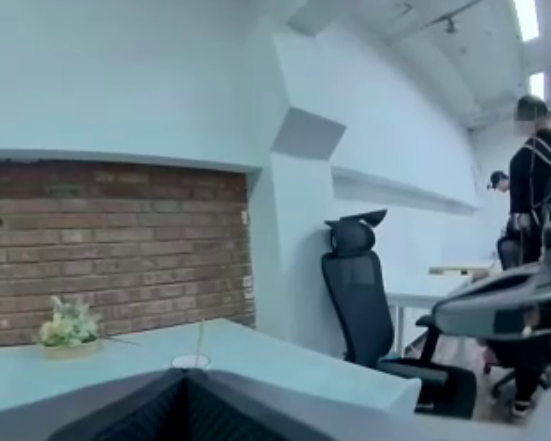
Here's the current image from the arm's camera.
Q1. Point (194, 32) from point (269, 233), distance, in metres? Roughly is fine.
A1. 0.99

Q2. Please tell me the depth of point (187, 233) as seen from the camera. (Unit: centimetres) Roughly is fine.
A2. 106

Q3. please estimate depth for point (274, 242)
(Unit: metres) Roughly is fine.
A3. 1.17

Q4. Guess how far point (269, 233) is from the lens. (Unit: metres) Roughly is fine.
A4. 1.19

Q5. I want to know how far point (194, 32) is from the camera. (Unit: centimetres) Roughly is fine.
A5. 108

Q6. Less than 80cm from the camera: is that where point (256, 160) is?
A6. No.

